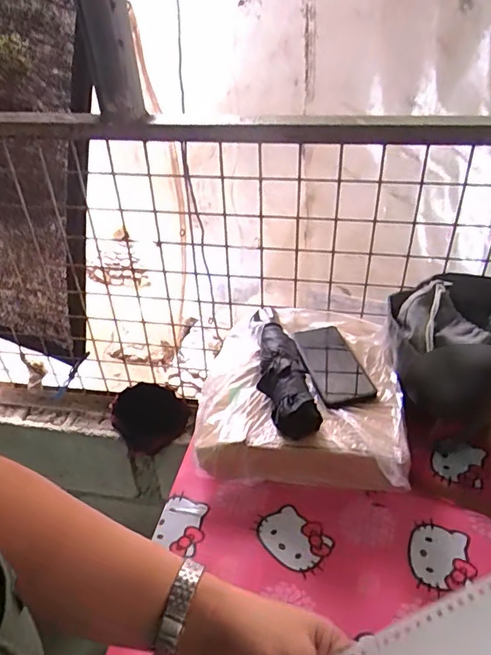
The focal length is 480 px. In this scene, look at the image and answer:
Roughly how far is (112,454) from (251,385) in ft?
1.417

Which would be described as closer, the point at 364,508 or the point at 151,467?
the point at 364,508

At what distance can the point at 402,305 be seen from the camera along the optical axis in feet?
2.281

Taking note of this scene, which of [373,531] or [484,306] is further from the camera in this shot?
[484,306]

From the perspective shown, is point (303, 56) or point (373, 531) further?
point (303, 56)

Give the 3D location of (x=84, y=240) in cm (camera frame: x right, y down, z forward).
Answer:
(-27.2, -14.8, 81.9)

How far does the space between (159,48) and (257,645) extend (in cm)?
120.8

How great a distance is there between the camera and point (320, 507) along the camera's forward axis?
0.619 m

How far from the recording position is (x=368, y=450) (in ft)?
1.959

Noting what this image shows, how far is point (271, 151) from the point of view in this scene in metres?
0.665

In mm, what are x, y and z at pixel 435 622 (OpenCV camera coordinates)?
(131, 204, 335)

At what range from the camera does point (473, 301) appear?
676 millimetres

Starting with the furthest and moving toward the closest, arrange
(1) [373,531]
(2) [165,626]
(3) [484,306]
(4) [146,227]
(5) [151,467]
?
1. (5) [151,467]
2. (4) [146,227]
3. (3) [484,306]
4. (1) [373,531]
5. (2) [165,626]

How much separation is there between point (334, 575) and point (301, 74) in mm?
977

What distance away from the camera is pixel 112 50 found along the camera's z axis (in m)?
0.577

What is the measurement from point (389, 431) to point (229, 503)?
22.8 centimetres

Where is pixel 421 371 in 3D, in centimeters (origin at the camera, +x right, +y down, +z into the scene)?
(24.4, 6.2, 67.3)

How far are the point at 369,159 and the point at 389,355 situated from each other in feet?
1.718

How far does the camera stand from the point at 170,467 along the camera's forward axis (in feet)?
3.287

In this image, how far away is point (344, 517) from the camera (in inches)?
23.92

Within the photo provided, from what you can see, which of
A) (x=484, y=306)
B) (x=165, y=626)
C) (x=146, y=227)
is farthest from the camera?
(x=146, y=227)

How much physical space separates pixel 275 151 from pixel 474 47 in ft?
2.704

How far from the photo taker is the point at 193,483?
64.9 cm
